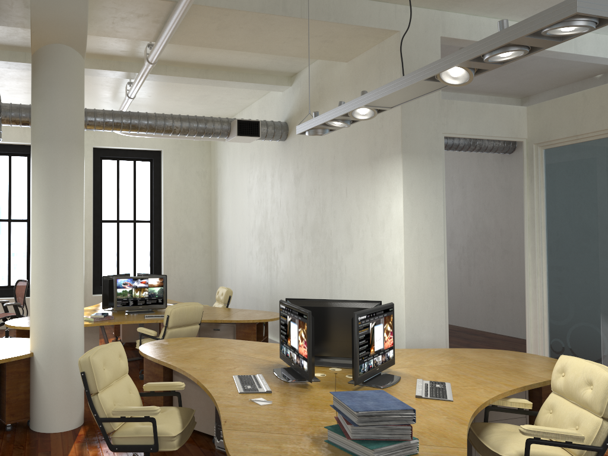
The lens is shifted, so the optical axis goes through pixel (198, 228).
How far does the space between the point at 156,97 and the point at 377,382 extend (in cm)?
702

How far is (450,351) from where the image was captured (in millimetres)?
5010

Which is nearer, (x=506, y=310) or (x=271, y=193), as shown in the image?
(x=271, y=193)

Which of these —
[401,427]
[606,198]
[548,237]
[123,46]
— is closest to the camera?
[401,427]

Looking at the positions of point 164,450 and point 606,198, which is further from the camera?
point 606,198

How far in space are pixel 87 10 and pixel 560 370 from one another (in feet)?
15.8

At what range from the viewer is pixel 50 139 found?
505 centimetres

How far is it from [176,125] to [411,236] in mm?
3834

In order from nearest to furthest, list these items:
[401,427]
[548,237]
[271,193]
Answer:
[401,427] → [548,237] → [271,193]

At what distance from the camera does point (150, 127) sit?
7.91 metres

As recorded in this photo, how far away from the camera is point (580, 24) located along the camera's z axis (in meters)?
2.63

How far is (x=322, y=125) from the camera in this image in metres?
4.99

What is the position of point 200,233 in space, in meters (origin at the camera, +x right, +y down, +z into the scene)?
(0.05, 0.13, 12.36)

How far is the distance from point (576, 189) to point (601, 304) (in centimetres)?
127

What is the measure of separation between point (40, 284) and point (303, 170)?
455 centimetres

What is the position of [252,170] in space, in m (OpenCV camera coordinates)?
(1.02, -1.10, 9.99)

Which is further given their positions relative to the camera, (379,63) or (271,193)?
(271,193)

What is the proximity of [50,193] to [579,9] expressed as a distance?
4159 millimetres

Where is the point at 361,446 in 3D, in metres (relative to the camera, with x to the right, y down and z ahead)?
(0.79, 1.06, 2.55)

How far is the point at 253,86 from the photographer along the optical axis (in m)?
8.46

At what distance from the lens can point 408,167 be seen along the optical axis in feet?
19.2

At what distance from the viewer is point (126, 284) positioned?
786 cm

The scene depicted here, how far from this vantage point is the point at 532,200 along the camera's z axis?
626cm
